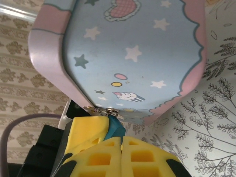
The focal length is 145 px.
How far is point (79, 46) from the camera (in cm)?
6.2
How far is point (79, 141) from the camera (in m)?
0.111
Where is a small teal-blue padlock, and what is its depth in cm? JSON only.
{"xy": [115, 127], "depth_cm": 11.1}
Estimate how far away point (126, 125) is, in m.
0.315
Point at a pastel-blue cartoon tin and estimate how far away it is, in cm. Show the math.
Location: (140, 48)
Endpoints: (31, 62), (205, 62)
Apparent span = 205 − 31 = 174 px
Actual span ≈ 7.6 cm
Depth = focal length × actual span ÷ apparent span = 145 × 7.6 ÷ 174 = 6.3 cm
